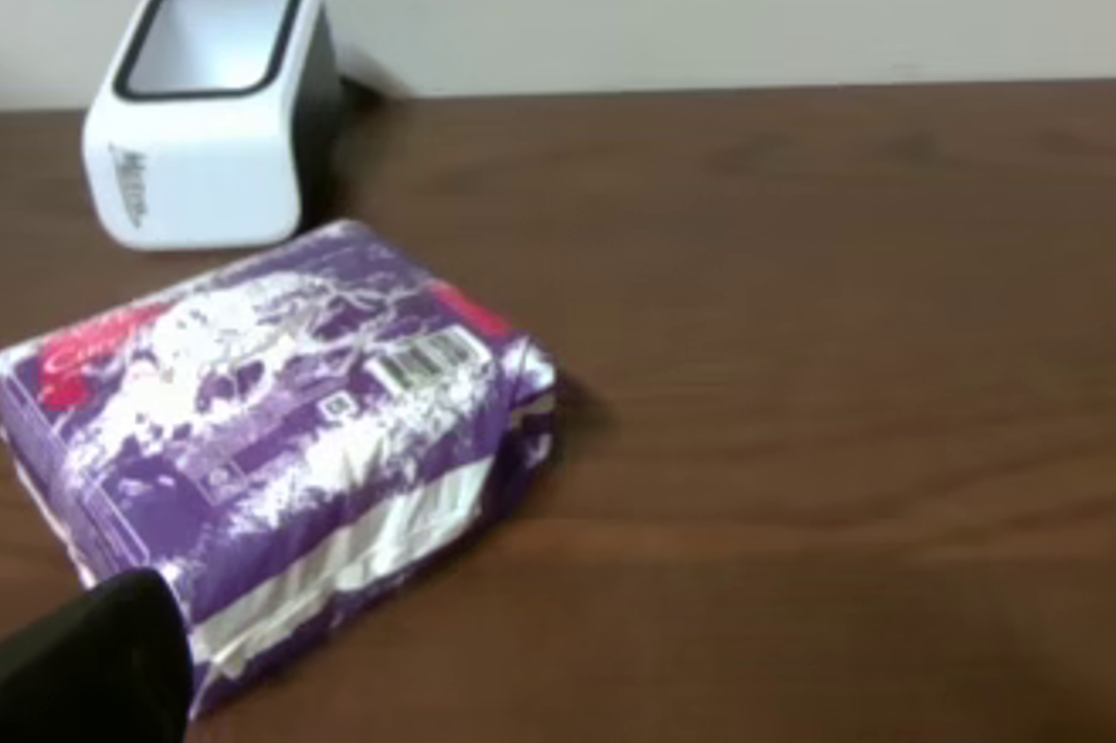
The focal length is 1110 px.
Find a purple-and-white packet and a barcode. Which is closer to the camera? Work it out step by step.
Purple-and-white packet: at (273, 429), depth ≈ 28.1 cm
Barcode: at (439, 351), depth ≈ 31.1 cm
Comparison: 28.1 < 31.1
Answer: purple-and-white packet
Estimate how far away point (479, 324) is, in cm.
32.3
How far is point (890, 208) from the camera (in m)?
0.49
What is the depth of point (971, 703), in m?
0.27
